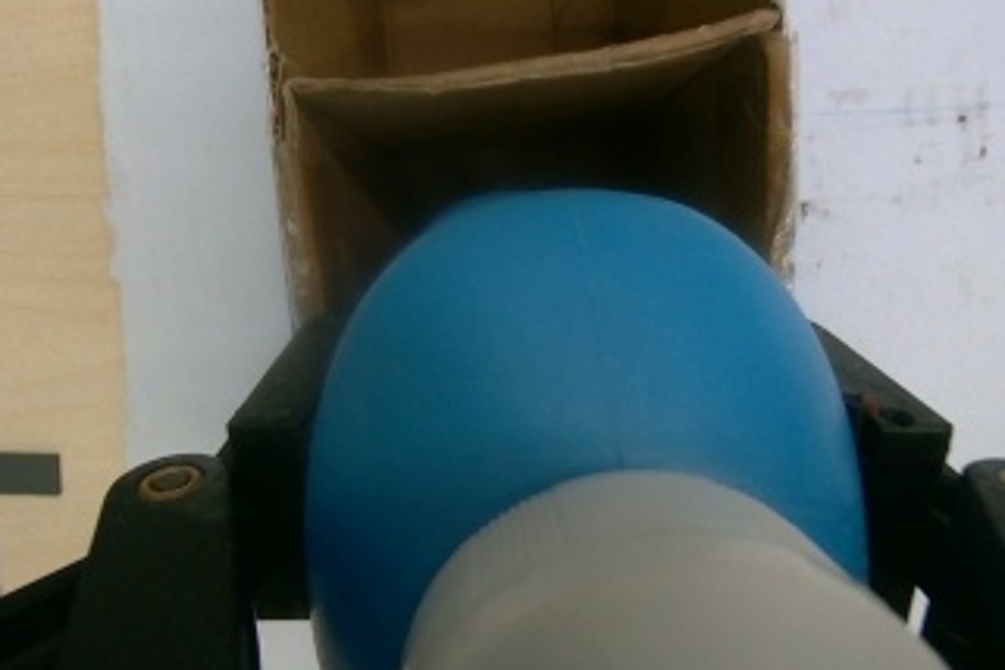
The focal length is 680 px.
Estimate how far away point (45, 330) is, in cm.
32.0
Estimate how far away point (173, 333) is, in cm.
31.3
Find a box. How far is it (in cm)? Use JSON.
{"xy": [518, 14], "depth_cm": 28.4}
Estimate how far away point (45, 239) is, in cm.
31.5
